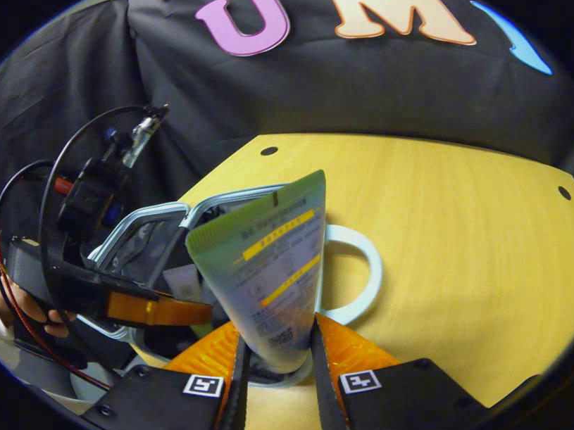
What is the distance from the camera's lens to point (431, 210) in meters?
0.35

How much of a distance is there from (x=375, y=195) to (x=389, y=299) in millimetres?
228

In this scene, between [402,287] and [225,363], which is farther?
[402,287]

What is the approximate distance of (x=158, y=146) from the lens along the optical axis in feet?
2.73

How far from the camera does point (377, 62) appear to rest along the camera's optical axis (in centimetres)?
40.9

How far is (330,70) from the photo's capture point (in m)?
0.47

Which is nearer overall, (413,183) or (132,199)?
(413,183)

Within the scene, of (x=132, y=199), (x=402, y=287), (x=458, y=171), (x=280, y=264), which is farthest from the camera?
(x=132, y=199)

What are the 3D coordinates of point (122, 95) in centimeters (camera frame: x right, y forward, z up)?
(-65.3, 61.1, 56.0)

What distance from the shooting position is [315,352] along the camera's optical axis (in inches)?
3.77

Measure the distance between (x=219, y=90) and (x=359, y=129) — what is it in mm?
478

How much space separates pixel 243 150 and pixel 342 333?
0.72m

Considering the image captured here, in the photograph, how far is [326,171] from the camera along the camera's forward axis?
507mm

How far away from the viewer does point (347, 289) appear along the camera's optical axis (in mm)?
282

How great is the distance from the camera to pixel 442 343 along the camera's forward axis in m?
0.18

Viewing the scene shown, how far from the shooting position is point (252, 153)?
681 mm

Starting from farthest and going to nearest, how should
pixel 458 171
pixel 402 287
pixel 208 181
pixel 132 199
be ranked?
pixel 132 199 → pixel 208 181 → pixel 458 171 → pixel 402 287

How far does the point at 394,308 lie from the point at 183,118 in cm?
96.1

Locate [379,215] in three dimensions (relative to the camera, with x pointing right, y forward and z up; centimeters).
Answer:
(16.1, 37.0, 0.1)

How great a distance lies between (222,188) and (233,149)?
324 mm

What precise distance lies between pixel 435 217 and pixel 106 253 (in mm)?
653

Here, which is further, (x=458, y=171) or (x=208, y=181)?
(x=208, y=181)

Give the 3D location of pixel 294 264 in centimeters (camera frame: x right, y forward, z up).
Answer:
(0.3, 7.8, -2.0)
